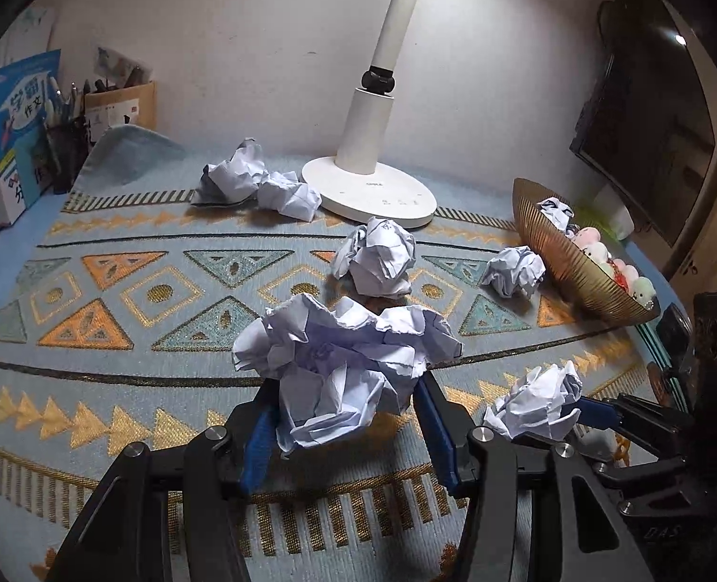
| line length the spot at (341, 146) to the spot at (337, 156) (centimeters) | 1.4 |
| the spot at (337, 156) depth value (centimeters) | 32.5 |
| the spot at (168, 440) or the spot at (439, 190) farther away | spot at (439, 190) |
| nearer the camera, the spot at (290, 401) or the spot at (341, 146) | spot at (290, 401) |
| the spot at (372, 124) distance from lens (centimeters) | 28.6 |
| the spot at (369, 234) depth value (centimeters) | 18.3 |
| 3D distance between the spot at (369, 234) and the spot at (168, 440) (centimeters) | 16.5 |
